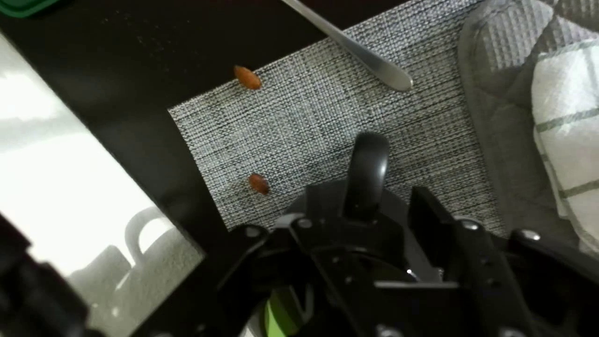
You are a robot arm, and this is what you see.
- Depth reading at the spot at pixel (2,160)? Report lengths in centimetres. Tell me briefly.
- Maybe 21.9 centimetres.
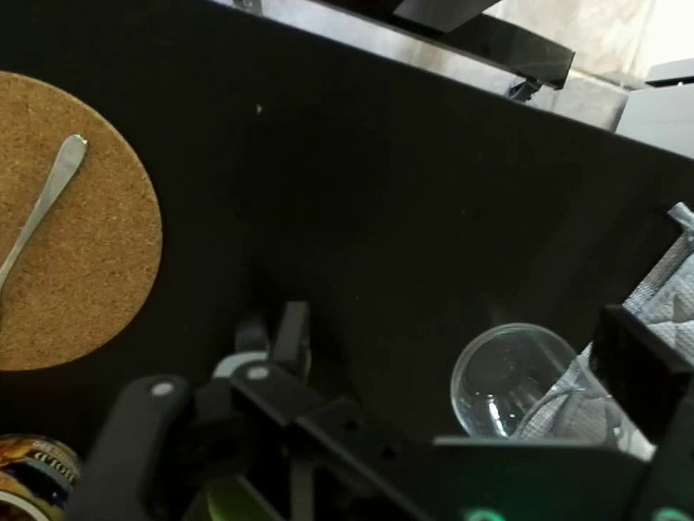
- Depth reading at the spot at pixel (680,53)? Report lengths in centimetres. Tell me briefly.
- Maybe 110.3 centimetres.
